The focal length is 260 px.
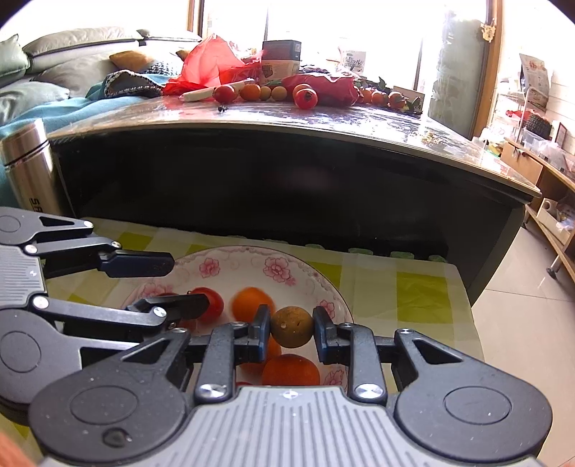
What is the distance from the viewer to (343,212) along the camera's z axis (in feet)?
0.847

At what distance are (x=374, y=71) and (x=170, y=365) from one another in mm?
2713

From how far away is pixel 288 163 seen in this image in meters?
0.233

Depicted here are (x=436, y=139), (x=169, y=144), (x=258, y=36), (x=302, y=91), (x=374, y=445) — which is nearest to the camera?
(x=374, y=445)

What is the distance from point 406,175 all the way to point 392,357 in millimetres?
181

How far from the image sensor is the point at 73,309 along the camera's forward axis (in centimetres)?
8.5

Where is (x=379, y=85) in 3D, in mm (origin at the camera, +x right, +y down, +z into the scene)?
(204, -370, 497)

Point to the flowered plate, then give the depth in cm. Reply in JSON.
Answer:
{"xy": [252, 268], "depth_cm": 23.9}

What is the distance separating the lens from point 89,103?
49.7 cm

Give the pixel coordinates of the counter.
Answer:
[323, 122]

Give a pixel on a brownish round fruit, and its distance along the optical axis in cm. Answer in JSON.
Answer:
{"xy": [291, 326], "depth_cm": 12.8}

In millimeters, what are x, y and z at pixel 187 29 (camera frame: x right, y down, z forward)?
(-988, -2135, 1792)

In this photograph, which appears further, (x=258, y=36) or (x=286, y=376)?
(x=258, y=36)

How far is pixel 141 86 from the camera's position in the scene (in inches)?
20.86

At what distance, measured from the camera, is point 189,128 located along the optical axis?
21.8cm

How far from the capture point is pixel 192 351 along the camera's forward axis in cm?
8.5

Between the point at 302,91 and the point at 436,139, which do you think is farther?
the point at 302,91

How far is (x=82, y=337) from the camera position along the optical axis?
0.255ft

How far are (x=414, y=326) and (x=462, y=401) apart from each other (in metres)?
0.180

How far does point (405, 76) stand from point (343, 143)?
255.0cm
